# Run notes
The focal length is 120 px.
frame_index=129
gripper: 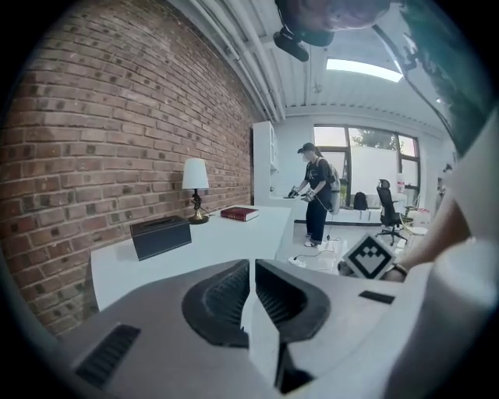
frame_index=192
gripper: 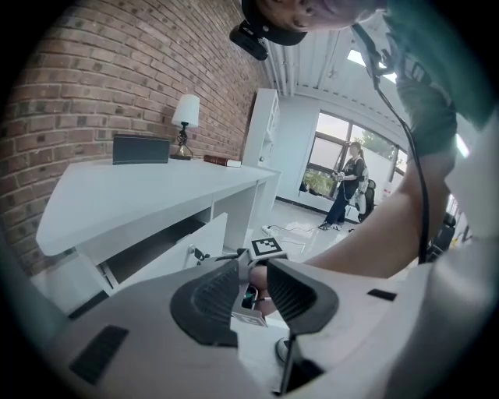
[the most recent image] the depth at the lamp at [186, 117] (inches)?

Close to 19.8 in.

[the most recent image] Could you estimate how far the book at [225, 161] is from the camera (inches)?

Close to 26.6 in.

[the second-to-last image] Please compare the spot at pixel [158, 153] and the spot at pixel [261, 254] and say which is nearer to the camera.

The spot at pixel [261, 254] sits closer.

